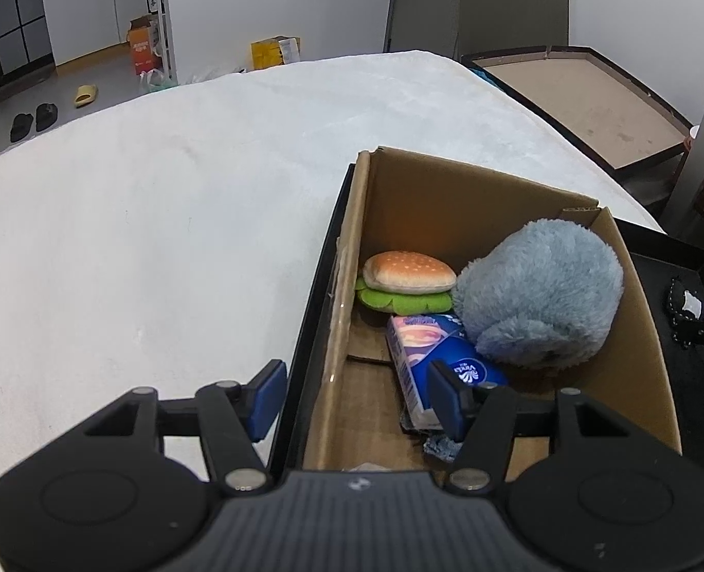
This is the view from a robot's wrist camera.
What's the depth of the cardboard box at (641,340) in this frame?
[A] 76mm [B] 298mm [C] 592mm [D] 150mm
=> D
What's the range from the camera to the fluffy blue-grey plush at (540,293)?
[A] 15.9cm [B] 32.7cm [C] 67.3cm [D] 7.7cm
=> A
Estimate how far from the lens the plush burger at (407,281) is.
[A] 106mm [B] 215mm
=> B
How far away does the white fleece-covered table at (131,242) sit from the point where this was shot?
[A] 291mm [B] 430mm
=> A
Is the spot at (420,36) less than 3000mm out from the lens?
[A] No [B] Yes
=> B
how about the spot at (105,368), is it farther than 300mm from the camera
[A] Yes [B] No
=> B
